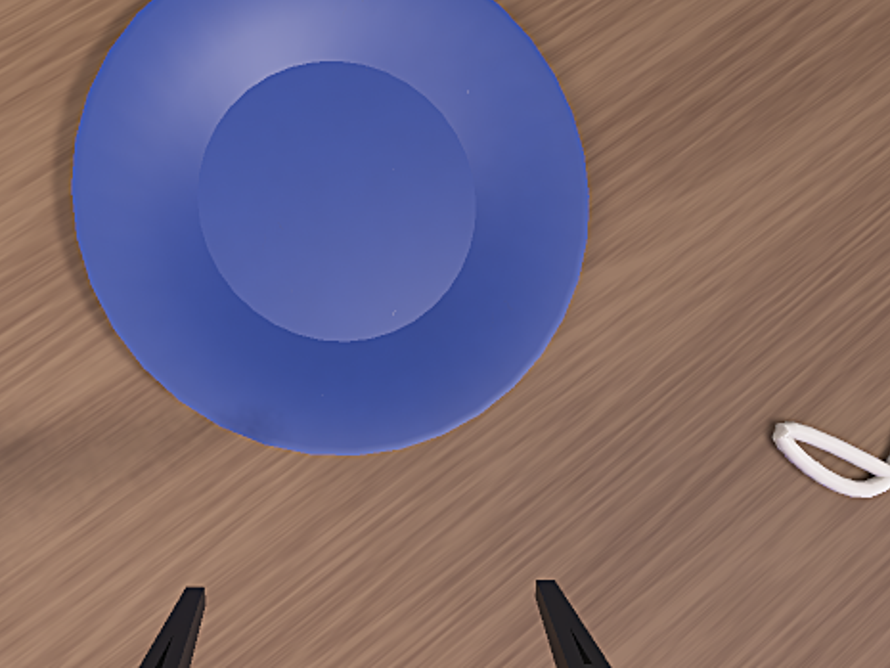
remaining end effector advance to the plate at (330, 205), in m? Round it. 0.14 m more.
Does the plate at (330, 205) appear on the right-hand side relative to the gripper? no
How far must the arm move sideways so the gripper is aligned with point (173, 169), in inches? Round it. Best guess: 3 in to the left.
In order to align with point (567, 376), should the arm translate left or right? Easy: right.
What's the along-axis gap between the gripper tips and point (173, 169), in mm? Still 130 mm.
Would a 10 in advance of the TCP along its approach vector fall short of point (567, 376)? no
